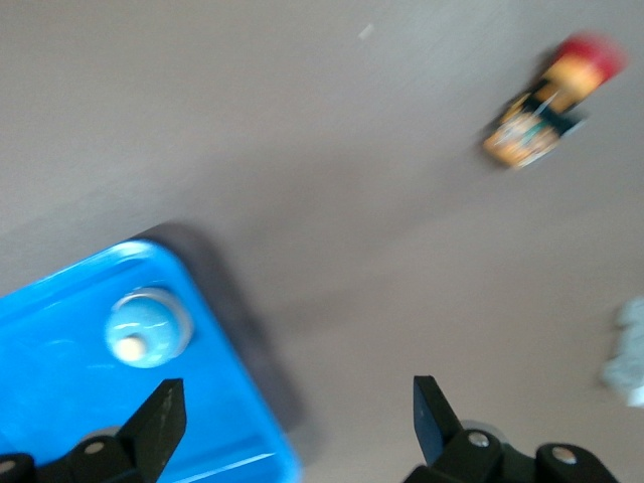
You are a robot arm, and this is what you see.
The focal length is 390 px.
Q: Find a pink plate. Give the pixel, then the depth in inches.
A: There isn't a pink plate in this view.
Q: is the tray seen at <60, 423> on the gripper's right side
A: no
